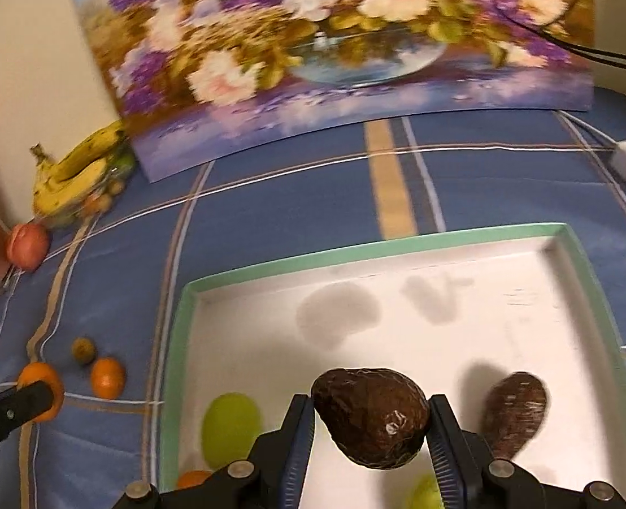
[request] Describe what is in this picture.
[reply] A gripper holds a dark, wrinkled, avocado-like object over a white tray with a green rim, on a blue striped tablecloth with various fruits around and a floral painting behind.
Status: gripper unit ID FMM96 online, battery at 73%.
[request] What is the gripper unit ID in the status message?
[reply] The gripper unit ID is FMM96.
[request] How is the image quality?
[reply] Indoor light, slightly soft and grainy
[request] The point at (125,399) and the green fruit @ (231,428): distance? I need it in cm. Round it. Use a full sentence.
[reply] Measured point to point, the point at (125,399) and the green fruit @ (231,428) are 14cm apart.
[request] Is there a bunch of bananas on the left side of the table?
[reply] Yes, there are bananas on the left.
